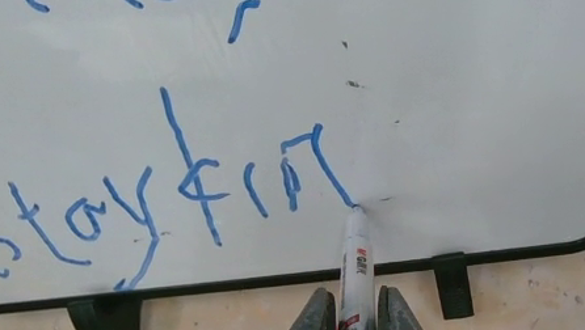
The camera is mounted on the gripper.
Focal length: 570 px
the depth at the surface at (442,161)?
roughly 0.214 metres
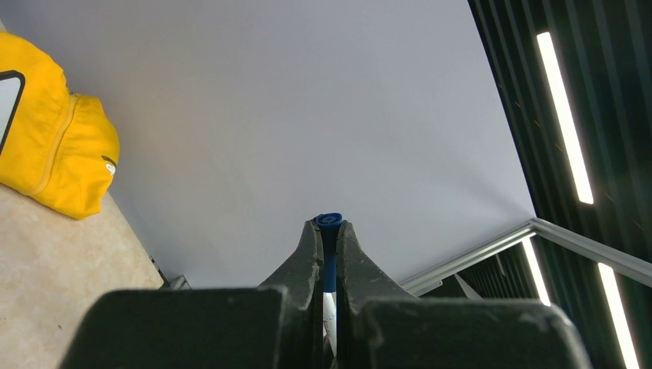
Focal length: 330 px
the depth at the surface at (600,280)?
roughly 2.801 metres
